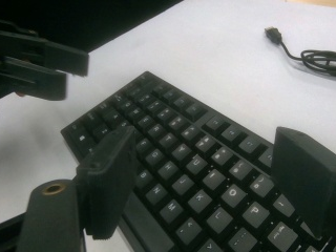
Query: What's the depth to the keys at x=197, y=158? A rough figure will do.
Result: About 0.18 m.
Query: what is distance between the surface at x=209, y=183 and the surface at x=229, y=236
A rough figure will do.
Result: 0.04 m or so.
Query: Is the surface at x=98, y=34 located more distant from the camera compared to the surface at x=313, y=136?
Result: yep
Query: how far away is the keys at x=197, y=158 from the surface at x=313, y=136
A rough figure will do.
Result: ~0.11 m
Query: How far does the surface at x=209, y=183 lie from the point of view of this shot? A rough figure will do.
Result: Somewhere near 0.17 m.
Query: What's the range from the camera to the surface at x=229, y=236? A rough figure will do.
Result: The surface at x=229, y=236 sits about 0.14 m away.
